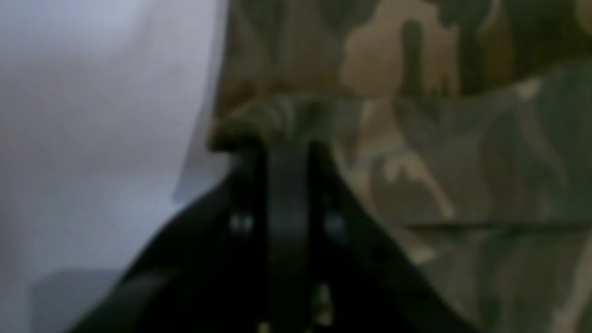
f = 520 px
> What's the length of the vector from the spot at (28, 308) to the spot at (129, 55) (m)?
0.099
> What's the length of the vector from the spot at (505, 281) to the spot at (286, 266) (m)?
0.088
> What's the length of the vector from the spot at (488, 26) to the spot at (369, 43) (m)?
0.036
